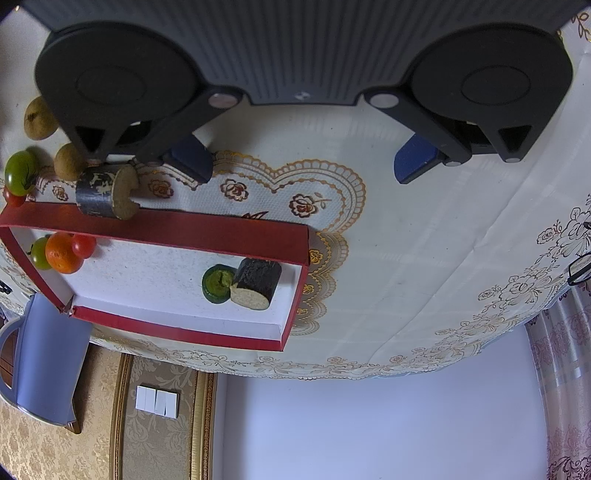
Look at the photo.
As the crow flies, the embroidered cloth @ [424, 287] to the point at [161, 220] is 24.7 cm.
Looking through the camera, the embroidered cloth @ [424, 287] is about 26.3 cm away.
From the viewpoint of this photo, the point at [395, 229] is 19.3 cm away.
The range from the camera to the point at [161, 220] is 16.8 cm.
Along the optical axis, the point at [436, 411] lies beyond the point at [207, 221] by 55.3 cm.
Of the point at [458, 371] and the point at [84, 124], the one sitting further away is the point at [458, 371].
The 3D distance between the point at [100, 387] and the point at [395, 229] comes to 120.1 cm.
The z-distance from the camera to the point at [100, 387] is 77.4 cm.
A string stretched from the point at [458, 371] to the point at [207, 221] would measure 99.0 cm.
